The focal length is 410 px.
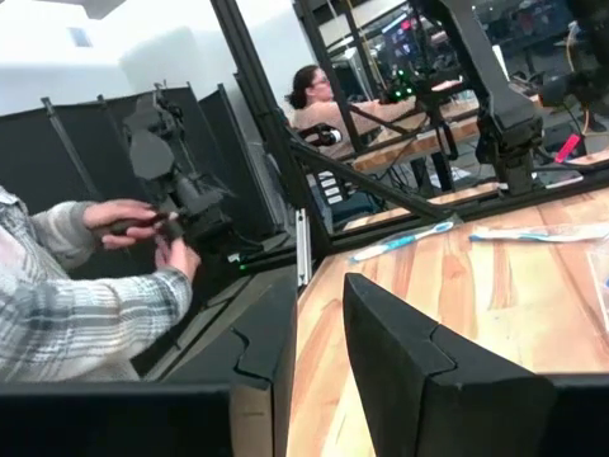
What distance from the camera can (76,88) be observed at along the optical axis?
3.448 m

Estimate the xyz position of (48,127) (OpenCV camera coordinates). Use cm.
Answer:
(-153.6, -60.6, 239.3)

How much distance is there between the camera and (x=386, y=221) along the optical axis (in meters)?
0.810

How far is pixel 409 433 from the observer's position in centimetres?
6.7

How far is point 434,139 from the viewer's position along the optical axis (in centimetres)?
164.8

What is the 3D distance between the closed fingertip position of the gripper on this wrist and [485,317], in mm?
396

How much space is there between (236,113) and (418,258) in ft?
10.366

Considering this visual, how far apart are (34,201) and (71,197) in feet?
0.764

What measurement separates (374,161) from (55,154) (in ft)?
6.208

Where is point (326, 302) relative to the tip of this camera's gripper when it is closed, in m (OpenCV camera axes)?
(0.027, 0.096, 0.525)

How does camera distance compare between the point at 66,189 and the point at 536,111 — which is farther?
the point at 66,189

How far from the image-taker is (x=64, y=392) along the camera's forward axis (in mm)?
34

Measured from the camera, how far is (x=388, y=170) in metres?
1.756

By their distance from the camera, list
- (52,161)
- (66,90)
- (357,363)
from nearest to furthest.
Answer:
(357,363) < (52,161) < (66,90)

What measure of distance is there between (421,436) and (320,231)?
749 millimetres

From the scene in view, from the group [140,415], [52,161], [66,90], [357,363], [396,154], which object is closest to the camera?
[140,415]

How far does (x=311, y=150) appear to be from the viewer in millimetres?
769

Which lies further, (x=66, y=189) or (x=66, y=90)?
(x=66, y=90)

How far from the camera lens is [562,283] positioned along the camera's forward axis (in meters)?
0.452

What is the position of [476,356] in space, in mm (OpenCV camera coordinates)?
(27, 20, 65)

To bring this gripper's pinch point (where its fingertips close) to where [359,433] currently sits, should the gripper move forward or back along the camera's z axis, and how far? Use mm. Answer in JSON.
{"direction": "forward", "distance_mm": 255}

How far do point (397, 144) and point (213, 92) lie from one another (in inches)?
94.23

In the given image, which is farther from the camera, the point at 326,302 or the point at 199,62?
the point at 199,62

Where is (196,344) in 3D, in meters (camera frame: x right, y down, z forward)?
(-0.753, 0.802, 2.831)

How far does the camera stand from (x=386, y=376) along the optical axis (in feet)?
0.250

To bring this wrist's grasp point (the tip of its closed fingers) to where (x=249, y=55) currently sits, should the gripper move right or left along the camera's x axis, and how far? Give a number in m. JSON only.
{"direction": "left", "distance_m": 0.105}

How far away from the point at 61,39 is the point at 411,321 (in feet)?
14.290
